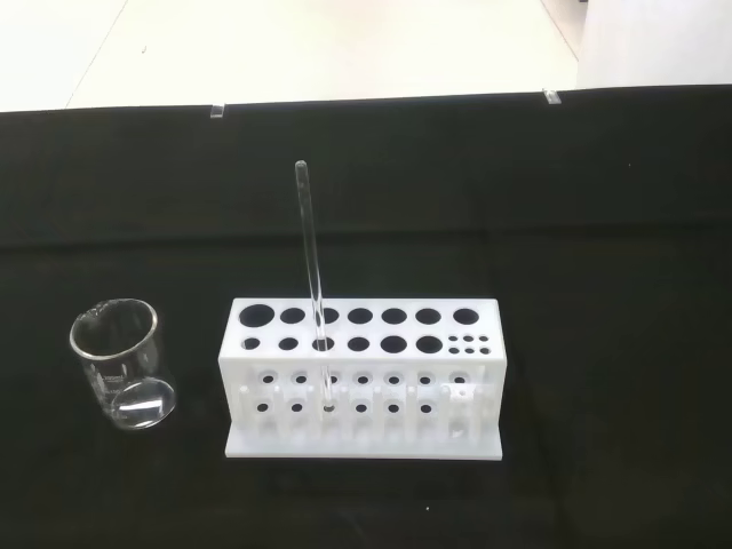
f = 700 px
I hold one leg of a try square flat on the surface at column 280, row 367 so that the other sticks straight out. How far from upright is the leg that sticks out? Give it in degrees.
84

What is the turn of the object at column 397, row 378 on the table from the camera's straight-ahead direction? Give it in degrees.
87

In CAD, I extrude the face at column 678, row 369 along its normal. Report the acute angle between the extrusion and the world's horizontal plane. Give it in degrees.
90

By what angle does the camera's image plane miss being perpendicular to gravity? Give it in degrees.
49

